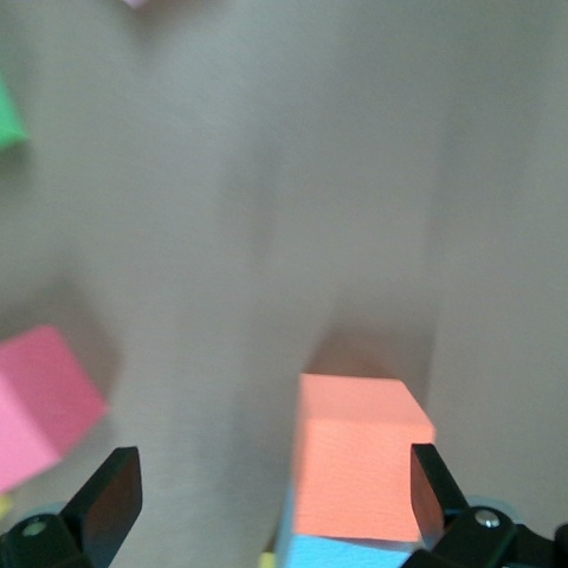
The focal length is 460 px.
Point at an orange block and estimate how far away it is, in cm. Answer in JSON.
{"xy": [359, 425], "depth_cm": 20.9}
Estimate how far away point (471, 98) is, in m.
0.25
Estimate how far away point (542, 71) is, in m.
0.25
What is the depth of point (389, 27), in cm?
24.2
